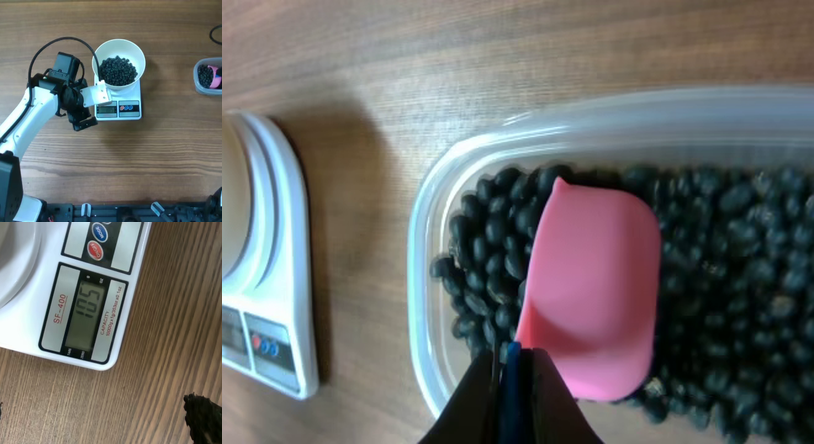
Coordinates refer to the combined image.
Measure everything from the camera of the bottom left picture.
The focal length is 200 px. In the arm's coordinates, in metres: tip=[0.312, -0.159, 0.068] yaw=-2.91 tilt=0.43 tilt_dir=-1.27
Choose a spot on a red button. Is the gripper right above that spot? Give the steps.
Red button: at (97, 249)
Spot straight below the gripper: (99, 369)
Gap right in the picture ~ -0.003 m
Gap up in the picture ~ 0.096 m
Picture right, in the arm's axes = (cos(yaw), sin(yaw)) = (cos(-2.91), sin(-2.91)) = (-0.973, -0.230)
Picture up, in the arm's axes = (-sin(yaw), cos(yaw)) = (0.230, -0.973)
Move = gap right * picture right + gap up * picture up = -0.003 * (-0.973, -0.230) + 0.096 * (0.230, -0.973) = (0.025, -0.093) m
New position = tip + move = (0.312, -0.159) + (0.025, -0.093) = (0.337, -0.252) m
Distance to move = sqrt(0.025**2 + (-0.093)**2) = 0.096 m
Lined up (within 0.02 m)? 0.096 >= 0.02, so no
